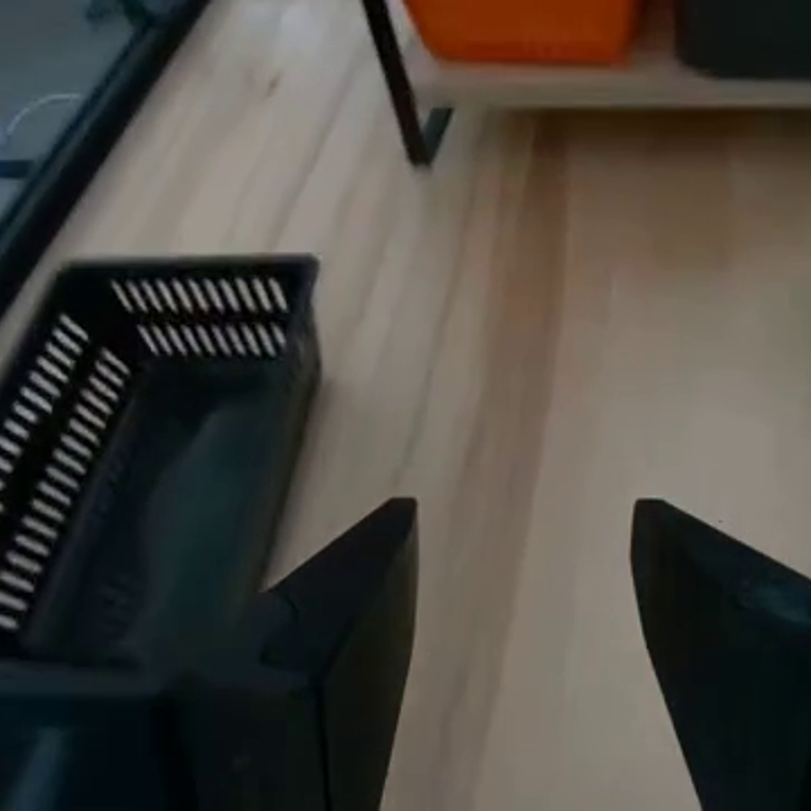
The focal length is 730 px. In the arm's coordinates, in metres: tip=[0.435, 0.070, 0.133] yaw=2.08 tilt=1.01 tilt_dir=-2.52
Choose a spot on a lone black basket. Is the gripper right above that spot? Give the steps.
Lone black basket: pixel (107, 460)
Spot straight below the gripper: (587, 750)
Offset right in the image ≈ -0.186 m
Offset up in the image ≈ 0.116 m
Image right, in the arm's axes = (cos(yaw), sin(yaw)) = (cos(2.08), sin(2.08)) = (-0.487, 0.873)
Image up, in the arm's axes = (-sin(yaw), cos(yaw)) = (-0.873, -0.487)
Move = offset right × image right + offset up × image up = -0.186 × (-0.487, 0.873) + 0.116 × (-0.873, -0.487) = (-0.011, -0.219) m
New position = tip + move = (0.435, 0.070) + (-0.011, -0.219) = (0.424, -0.149) m
Distance to move = √((-0.011)² + (-0.219)²) = 0.219 m
Lined up (within 0.02 m)? 0.219 ≥ 0.02, so no
